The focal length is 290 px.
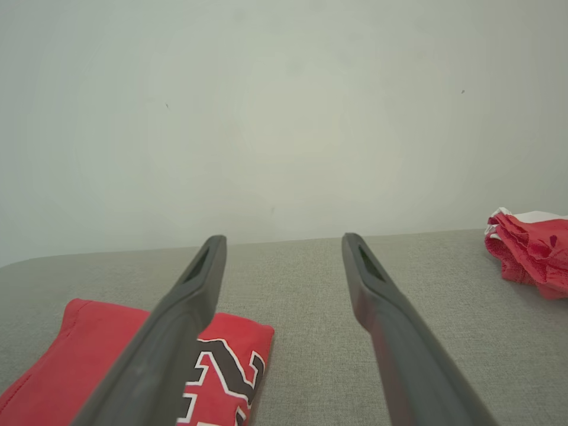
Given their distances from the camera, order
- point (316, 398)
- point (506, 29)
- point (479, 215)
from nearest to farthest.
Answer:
point (316, 398) < point (506, 29) < point (479, 215)

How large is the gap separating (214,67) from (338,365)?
0.57 metres

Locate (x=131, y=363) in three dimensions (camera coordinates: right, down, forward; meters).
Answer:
(-0.032, 0.032, 0.059)

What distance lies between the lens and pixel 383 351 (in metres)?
0.07

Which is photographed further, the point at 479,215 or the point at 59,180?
the point at 59,180

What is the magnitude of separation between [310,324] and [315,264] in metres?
0.12

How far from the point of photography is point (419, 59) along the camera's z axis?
20.96 inches

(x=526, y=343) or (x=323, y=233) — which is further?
(x=323, y=233)

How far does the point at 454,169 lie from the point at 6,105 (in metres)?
1.00

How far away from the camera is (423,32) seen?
51.8 cm

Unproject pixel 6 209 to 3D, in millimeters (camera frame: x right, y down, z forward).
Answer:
(-740, -11, 778)

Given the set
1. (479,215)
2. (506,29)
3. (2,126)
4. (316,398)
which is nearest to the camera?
(316,398)

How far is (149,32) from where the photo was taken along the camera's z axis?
588 mm

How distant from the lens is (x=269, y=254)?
44.2 centimetres

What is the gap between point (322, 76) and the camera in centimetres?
56.6

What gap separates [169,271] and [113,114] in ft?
1.39

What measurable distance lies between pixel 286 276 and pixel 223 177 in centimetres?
35.8

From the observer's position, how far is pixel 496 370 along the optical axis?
20.8 centimetres

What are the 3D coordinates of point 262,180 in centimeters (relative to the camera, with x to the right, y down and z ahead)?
(-4.7, -7.2, 64.7)

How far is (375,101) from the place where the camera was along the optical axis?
56.5cm

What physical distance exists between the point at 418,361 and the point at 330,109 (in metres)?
0.58

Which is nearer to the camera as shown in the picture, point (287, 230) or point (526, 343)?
point (526, 343)

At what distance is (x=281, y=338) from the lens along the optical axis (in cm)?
26.7
